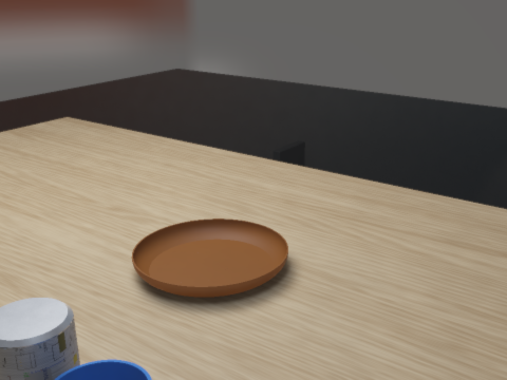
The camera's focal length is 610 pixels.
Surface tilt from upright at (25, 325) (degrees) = 90
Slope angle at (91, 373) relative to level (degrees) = 87
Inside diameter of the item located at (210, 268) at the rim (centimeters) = 20
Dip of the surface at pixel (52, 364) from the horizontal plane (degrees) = 90
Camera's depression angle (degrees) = 20
